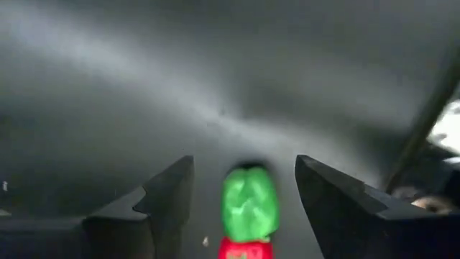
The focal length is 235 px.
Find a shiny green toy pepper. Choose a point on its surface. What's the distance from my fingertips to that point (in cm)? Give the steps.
Where the fingertips would meet: at (251, 169), depth ≈ 10.9 cm
Shiny green toy pepper: at (249, 203), depth ≈ 27.1 cm
Forward = object depth - fingertip depth = 27.1 - 10.9 = 16.2 cm
Right of the fingertips ≈ 1.3 cm
Down from the fingertips ≈ 6.8 cm
Distance = √(forward² + right² + down²) = √(16.2² + 1.3² + 6.8²) = 17.6 cm
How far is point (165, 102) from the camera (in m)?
0.34
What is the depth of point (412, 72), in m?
0.28
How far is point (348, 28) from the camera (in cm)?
28.6
